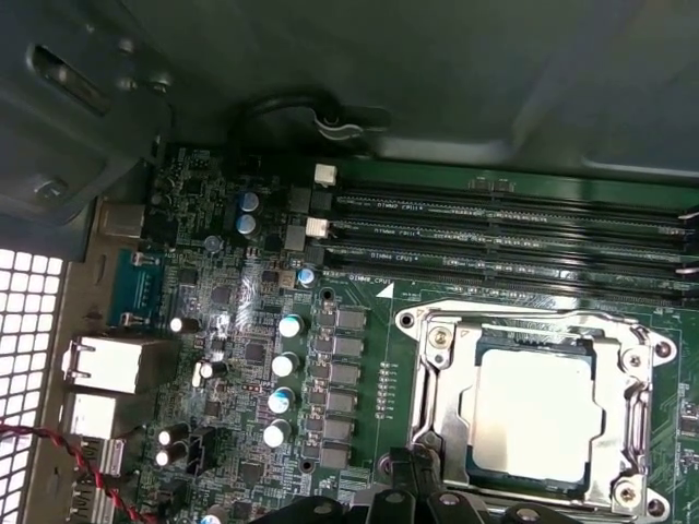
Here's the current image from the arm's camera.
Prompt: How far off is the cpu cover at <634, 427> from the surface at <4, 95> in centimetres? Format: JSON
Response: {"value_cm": 21}

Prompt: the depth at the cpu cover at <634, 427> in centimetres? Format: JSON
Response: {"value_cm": 15}

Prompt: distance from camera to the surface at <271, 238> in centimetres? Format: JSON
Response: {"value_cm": 18}

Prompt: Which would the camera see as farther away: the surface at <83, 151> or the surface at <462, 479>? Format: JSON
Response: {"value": "surface at <462, 479>"}

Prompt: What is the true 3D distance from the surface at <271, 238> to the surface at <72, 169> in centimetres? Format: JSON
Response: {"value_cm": 8}

